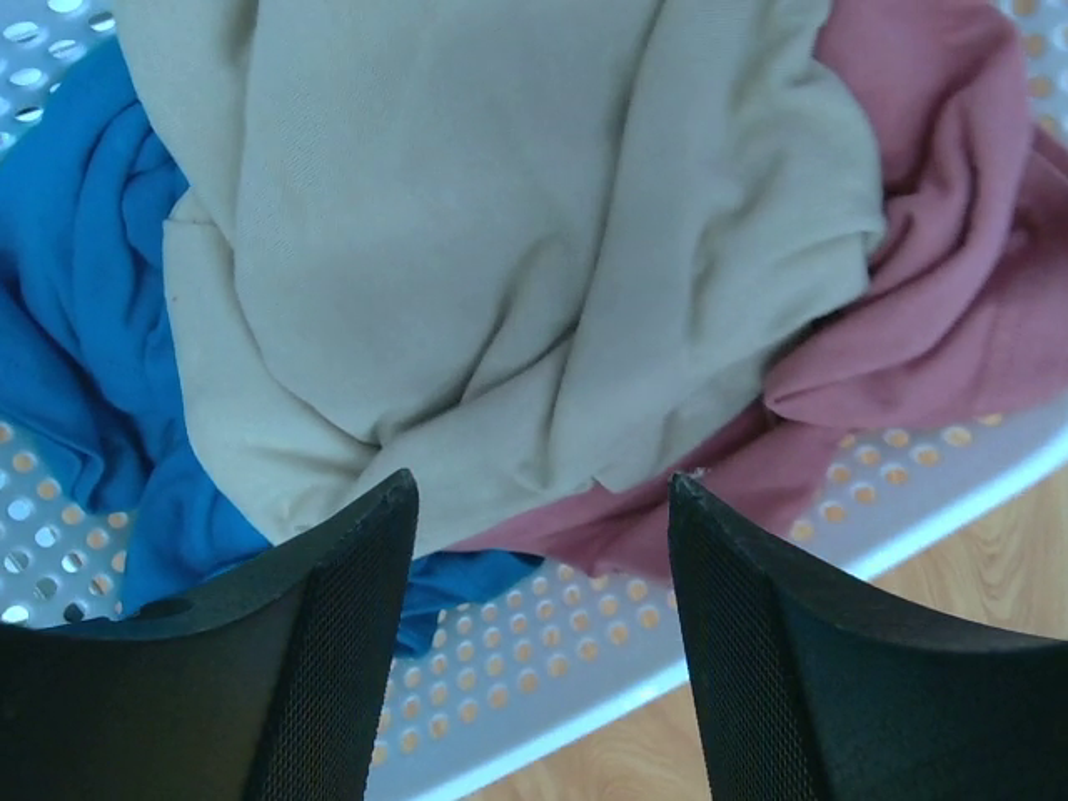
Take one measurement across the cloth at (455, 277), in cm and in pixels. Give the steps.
Physical span ≈ 18.1 cm
Edge pixels: (166, 277), (866, 277)
Span in the image = 866 − 166 = 700 px
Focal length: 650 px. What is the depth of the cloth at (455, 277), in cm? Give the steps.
Distance = focal length × physical span / span in the image = 650 × 18.1 / 700 = 16.8 cm
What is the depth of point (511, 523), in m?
0.223
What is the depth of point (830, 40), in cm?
16.0
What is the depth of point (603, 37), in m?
0.157
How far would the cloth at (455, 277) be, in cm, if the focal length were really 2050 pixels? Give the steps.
Distance = focal length × physical span / span in the image = 2050 × 18.1 / 700 = 53.0 cm
